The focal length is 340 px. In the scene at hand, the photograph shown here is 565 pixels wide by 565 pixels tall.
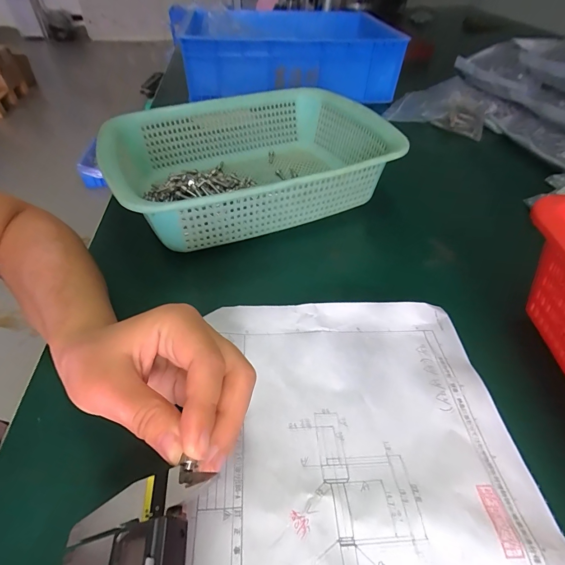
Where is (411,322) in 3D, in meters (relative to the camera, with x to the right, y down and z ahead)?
(0.110, 0.034, 0.291)

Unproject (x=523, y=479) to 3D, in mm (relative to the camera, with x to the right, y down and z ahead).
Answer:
(146, 119, 207)

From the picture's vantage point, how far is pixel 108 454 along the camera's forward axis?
0.724 ft

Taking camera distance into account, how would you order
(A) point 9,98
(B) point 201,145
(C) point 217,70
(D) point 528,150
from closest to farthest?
(B) point 201,145 → (D) point 528,150 → (C) point 217,70 → (A) point 9,98

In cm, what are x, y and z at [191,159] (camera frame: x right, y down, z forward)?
(-12.0, -16.3, 45.1)

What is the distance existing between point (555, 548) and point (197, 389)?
0.677 ft

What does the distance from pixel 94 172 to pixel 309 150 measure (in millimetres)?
1429

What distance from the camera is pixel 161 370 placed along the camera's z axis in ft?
0.645

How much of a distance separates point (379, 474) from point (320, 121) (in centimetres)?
42.5

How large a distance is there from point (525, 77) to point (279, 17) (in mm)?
482

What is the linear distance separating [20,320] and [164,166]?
3.362 feet

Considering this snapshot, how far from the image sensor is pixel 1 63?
1850 millimetres

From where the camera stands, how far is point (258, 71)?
586 millimetres

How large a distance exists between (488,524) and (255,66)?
0.657 metres

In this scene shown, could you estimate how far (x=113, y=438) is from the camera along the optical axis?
226mm

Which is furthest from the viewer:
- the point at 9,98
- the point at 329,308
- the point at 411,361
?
the point at 9,98

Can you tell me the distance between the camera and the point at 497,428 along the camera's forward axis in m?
0.229

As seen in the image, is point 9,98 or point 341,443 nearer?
point 341,443

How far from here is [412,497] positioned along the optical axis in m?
0.197

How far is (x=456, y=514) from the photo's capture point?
191mm

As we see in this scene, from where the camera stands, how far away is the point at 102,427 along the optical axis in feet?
0.755

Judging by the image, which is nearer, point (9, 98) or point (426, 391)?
point (426, 391)

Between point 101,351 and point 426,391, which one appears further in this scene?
point 426,391
